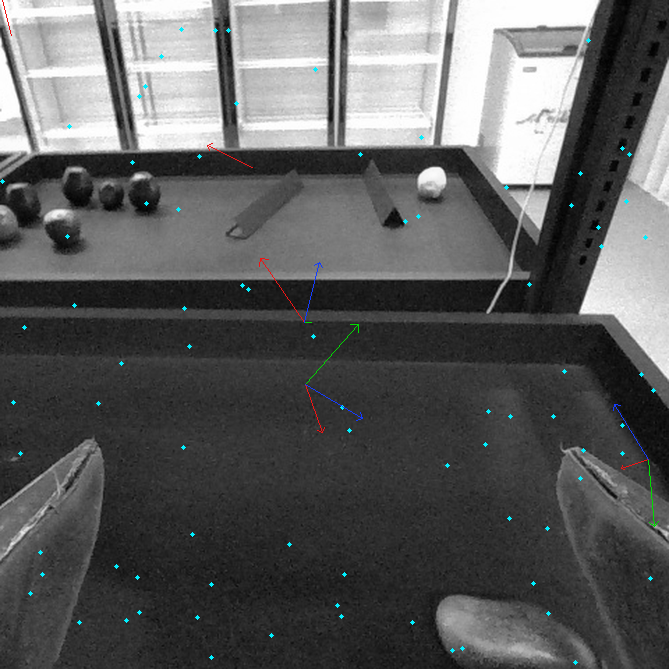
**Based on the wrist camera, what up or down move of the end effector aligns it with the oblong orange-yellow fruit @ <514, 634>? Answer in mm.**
Down: 339mm

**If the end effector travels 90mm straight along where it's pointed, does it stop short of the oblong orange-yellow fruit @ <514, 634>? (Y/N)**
Y

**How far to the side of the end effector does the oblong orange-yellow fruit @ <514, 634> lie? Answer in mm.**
Right: 169mm

